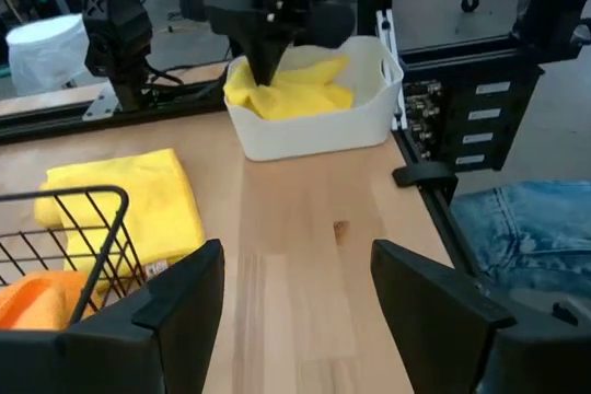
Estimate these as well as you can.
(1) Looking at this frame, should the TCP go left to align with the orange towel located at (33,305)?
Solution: Yes.
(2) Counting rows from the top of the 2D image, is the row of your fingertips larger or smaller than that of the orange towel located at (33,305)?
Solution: Smaller.
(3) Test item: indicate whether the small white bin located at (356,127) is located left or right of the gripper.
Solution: right
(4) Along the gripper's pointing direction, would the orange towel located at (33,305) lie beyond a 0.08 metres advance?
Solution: Yes.
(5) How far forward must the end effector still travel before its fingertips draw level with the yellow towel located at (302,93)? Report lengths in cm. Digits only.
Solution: 31.1
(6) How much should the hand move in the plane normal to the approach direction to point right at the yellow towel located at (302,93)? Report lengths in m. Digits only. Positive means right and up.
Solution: 0.030, 0.033
